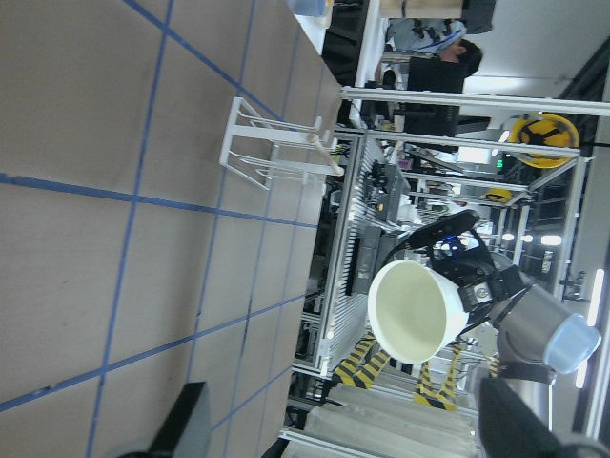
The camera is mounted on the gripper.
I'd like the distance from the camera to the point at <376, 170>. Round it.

Measured from the camera, the point at <376, 170> is 92in away.

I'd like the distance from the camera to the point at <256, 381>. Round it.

Measured from the camera, the point at <256, 381> is 47in away.

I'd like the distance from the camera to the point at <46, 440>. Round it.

Measured from the camera, the point at <46, 440> is 21in away.

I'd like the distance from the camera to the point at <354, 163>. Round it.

Measured from the camera, the point at <354, 163> is 81in away.

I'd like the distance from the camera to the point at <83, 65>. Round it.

Measured from the camera, the point at <83, 65> is 19in away.

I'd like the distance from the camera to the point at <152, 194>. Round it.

Measured from the camera, the point at <152, 194> is 26in away.

